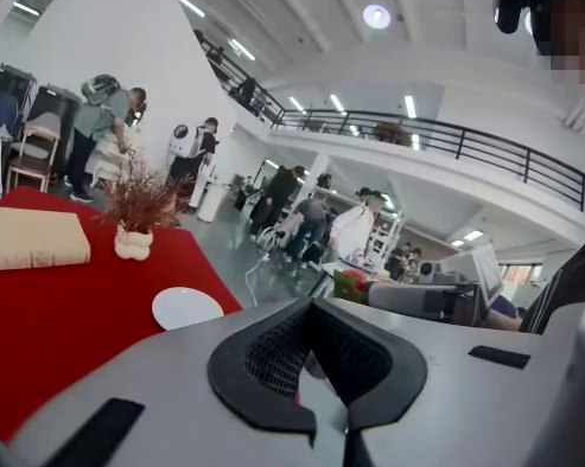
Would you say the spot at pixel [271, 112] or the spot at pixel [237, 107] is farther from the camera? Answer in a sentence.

The spot at pixel [271, 112] is farther.

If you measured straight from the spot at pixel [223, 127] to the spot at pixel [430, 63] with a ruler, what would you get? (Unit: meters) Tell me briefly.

approx 4.71 m

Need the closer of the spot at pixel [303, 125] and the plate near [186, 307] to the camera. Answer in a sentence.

It's the plate near [186, 307].

